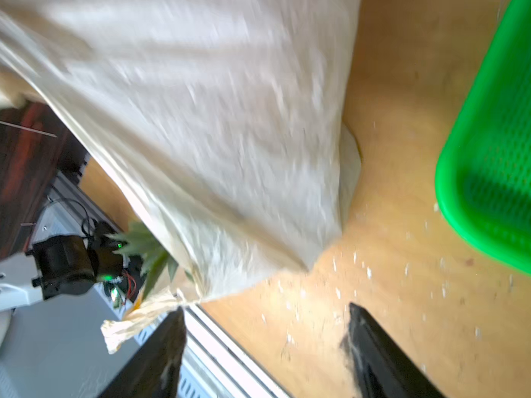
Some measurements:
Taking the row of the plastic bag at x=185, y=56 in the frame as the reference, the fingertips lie below it.
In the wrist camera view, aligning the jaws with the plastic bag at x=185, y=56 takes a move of 43 mm left and 80 mm up.
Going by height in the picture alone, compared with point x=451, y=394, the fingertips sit higher.
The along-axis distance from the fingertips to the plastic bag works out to 94 mm.
